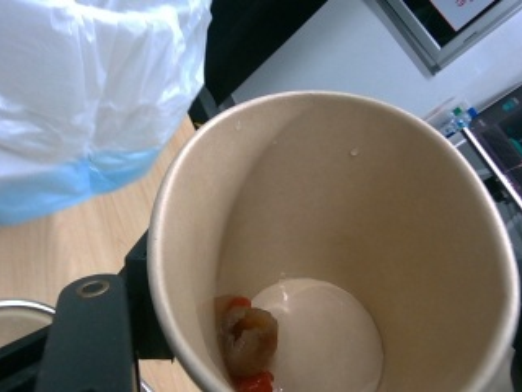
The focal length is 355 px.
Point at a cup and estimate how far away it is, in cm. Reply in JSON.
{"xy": [342, 245], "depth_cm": 14.5}
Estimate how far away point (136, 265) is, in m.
0.077
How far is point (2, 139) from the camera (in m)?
0.141
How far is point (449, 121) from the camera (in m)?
1.429
